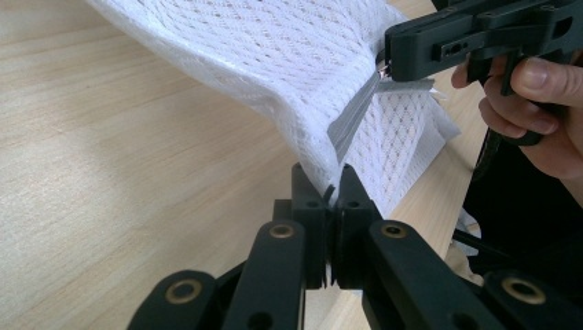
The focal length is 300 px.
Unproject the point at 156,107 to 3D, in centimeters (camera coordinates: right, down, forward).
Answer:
(-5.9, -2.5, 12.8)

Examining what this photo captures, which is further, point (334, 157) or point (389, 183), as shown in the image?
point (389, 183)

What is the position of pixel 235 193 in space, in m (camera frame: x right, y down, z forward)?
(-0.026, 0.013, 0.140)

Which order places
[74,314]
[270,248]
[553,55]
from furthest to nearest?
[553,55] > [74,314] > [270,248]

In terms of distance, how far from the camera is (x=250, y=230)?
13.9cm

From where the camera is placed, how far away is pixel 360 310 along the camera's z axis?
0.17 meters

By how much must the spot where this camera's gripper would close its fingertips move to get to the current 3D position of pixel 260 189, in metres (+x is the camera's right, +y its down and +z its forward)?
(-0.025, 0.004, 0.037)

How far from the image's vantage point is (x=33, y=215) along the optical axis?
9.2 cm

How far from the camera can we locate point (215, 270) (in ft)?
0.40

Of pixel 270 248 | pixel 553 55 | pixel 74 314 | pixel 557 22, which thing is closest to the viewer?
pixel 270 248

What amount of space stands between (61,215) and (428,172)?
0.868 ft

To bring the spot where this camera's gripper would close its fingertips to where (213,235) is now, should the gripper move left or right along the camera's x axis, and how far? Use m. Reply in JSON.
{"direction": "left", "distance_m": 0.043}

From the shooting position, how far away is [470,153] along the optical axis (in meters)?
0.36

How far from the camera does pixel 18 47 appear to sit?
0.10m

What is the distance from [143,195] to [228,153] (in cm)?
4.4

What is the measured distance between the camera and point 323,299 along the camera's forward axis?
0.500 feet

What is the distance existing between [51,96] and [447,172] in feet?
1.02

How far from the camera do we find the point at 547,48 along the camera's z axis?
0.14m

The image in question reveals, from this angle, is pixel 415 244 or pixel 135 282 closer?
pixel 415 244

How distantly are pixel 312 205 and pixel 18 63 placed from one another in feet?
0.37

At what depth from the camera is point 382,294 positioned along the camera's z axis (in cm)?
6.9

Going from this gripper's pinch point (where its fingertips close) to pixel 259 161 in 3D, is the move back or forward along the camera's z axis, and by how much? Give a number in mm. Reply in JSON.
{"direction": "forward", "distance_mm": 41}

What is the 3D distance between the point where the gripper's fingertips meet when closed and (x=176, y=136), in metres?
0.07

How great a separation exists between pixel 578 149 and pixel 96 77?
0.28m

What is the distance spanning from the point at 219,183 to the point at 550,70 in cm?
17.9

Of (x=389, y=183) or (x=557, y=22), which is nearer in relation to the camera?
(x=557, y=22)

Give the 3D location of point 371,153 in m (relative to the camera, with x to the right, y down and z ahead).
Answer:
(0.047, -0.007, 0.176)
